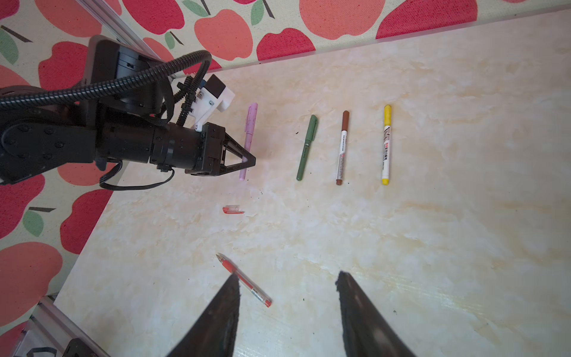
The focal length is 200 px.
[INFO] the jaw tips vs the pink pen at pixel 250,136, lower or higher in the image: Lower
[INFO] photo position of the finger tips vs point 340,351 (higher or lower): Higher
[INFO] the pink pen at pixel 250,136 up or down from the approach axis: Down
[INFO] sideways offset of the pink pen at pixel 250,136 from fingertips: Left 69 mm
